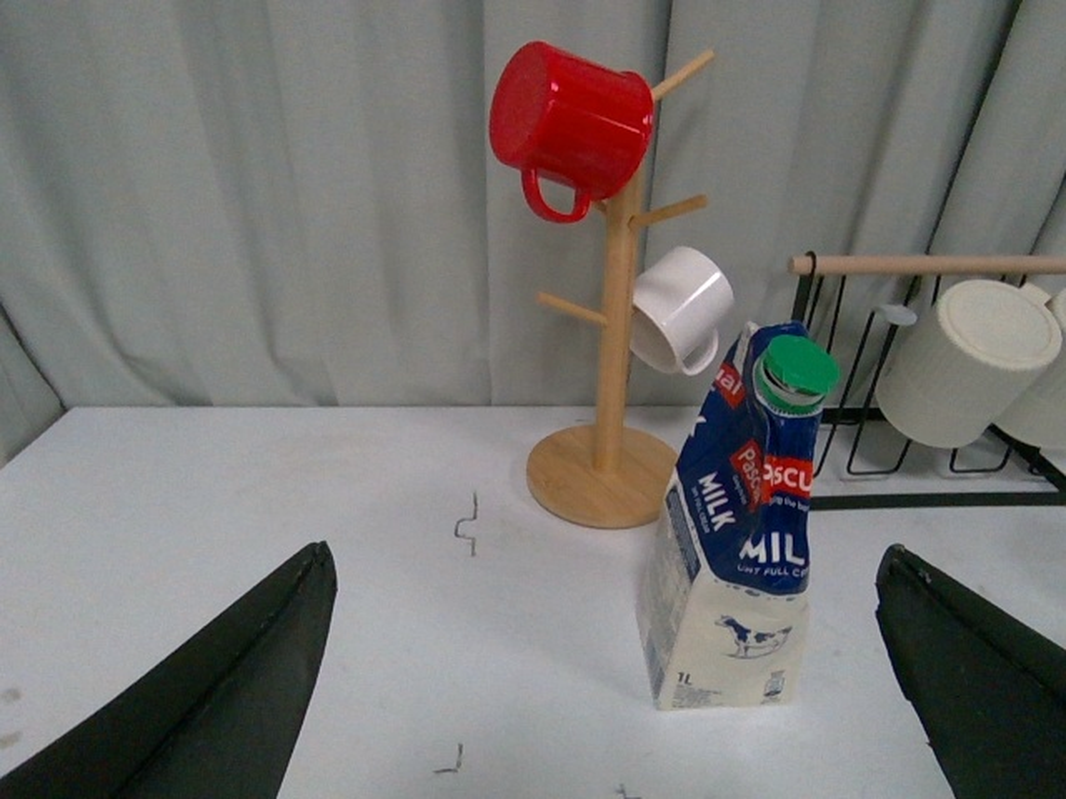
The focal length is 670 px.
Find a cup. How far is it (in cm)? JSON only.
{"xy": [568, 117], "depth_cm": 34.9}
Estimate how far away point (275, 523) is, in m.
0.50
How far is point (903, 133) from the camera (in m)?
0.48
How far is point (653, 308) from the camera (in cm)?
46.2
